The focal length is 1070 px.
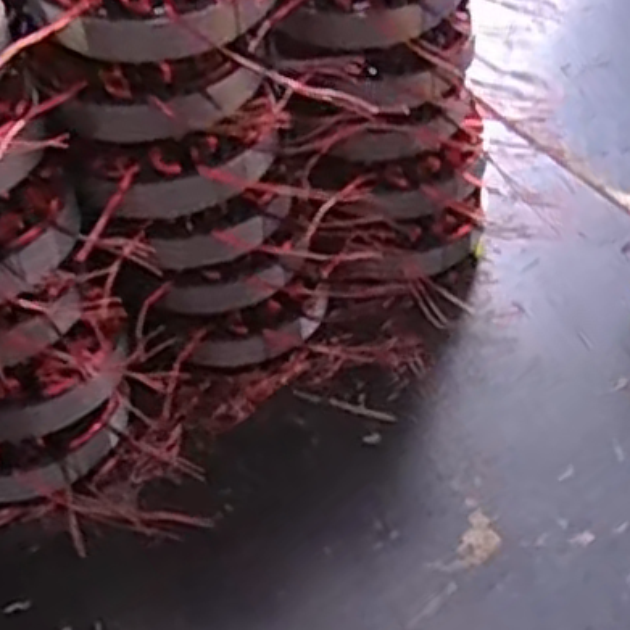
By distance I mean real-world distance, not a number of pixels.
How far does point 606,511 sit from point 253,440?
0.15m

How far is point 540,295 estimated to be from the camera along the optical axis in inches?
20.27

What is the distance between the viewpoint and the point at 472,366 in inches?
19.12

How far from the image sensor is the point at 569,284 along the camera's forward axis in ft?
1.71

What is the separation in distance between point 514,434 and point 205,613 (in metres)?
0.15

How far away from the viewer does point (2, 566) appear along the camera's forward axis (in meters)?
0.41

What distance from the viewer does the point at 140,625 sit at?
0.39m

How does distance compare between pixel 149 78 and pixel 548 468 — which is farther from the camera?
pixel 548 468

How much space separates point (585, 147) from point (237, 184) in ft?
0.89

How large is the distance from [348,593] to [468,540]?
5.2 centimetres

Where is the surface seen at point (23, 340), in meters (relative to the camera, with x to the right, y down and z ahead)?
(-0.104, 0.009, 0.386)

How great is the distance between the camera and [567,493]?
43.3 centimetres

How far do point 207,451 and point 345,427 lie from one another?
0.06 metres

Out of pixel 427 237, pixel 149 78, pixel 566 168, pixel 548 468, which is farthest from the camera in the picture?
pixel 566 168

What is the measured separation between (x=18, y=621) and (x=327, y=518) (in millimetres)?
123

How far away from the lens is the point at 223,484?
43.9 centimetres

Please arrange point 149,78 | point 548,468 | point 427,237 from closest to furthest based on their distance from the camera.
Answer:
point 149,78 < point 548,468 < point 427,237

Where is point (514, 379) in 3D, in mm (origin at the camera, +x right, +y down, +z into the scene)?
(90, 29, 479)

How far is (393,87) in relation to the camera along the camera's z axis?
0.44m

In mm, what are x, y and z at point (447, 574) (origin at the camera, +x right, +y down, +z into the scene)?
(51, 100, 407)

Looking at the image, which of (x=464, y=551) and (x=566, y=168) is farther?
(x=566, y=168)

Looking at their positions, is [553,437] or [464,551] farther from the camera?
[553,437]

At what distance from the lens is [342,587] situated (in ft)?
1.33
